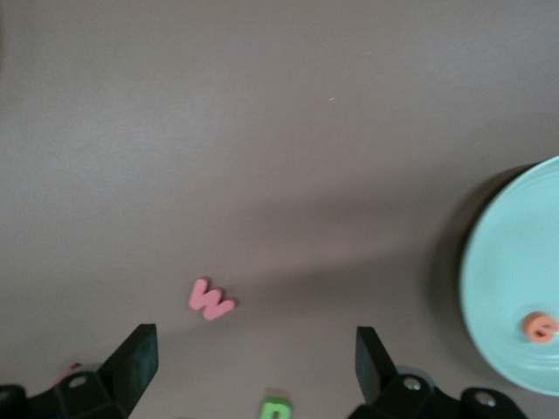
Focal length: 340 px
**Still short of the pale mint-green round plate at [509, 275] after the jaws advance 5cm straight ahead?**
yep

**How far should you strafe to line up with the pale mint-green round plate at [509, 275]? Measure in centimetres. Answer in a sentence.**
The lateral shift required before the jaws line up with the pale mint-green round plate at [509, 275] is 20.1cm right.

